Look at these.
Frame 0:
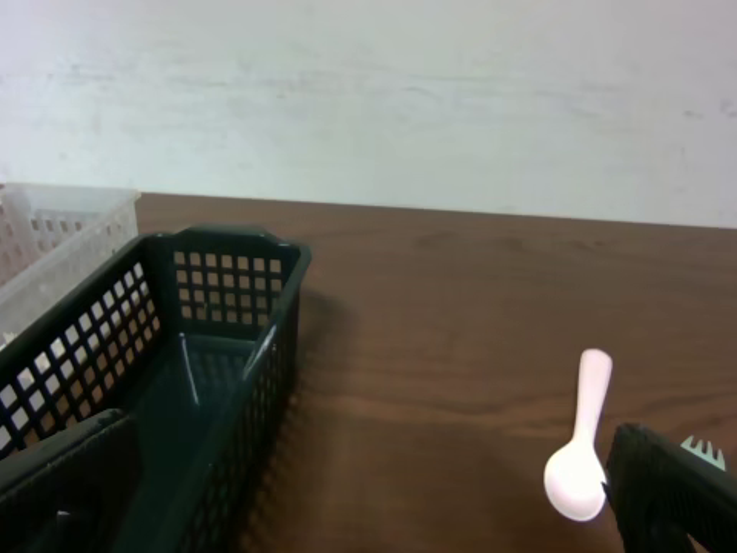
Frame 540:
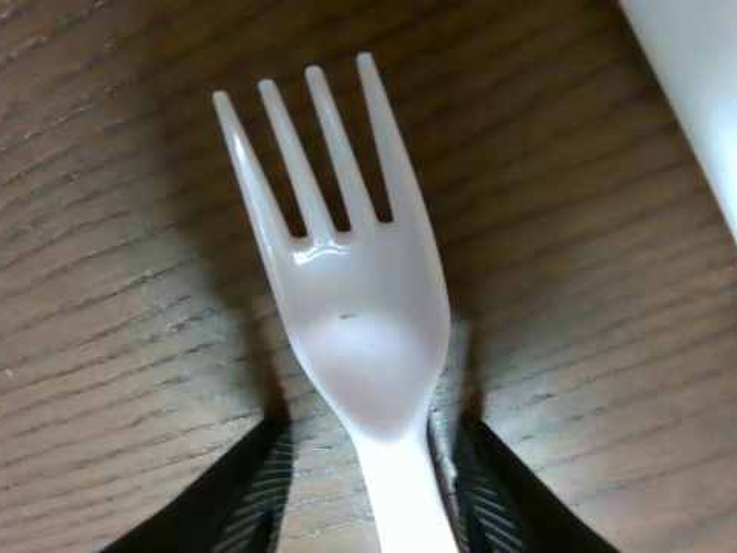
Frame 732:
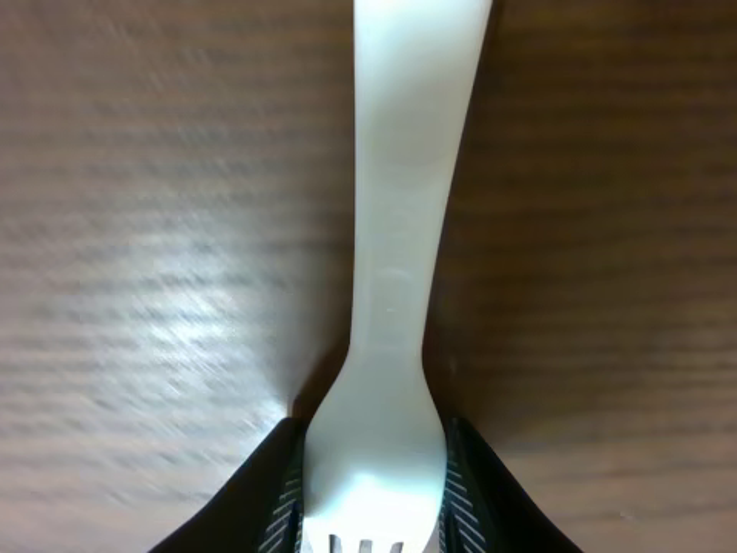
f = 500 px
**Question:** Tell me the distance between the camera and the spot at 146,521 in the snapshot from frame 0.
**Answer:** Maybe 25.7 centimeters.

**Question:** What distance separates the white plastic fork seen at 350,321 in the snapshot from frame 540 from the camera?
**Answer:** Approximately 7.6 centimeters.

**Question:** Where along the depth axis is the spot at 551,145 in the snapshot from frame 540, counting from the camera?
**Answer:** 6.7 centimeters.

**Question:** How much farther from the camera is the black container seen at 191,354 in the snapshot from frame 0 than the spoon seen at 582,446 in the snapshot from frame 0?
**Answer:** I'd say 6.6 centimeters.

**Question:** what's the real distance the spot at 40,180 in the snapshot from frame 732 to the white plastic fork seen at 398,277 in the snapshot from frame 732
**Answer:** It comes to 6.2 centimeters.

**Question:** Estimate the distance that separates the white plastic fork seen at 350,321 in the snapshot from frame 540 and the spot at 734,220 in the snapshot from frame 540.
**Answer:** Estimated: 5.7 centimeters.

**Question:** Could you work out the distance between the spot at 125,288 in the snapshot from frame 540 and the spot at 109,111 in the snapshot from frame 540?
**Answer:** approx 2.8 centimeters

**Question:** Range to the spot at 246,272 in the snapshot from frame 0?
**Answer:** Maybe 35.7 centimeters.

